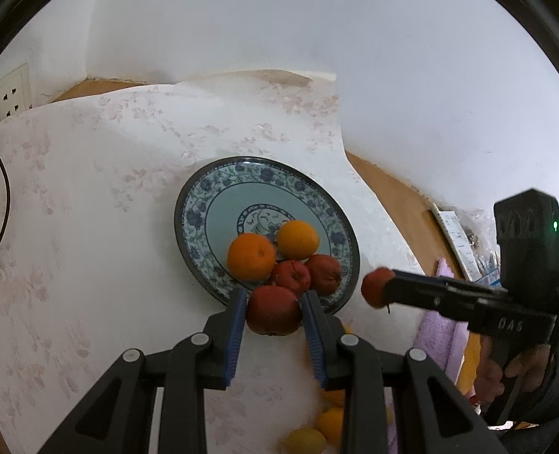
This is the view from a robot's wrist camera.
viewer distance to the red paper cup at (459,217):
red paper cup not visible
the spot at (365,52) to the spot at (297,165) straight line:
22.3 centimetres
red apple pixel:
(273,310)
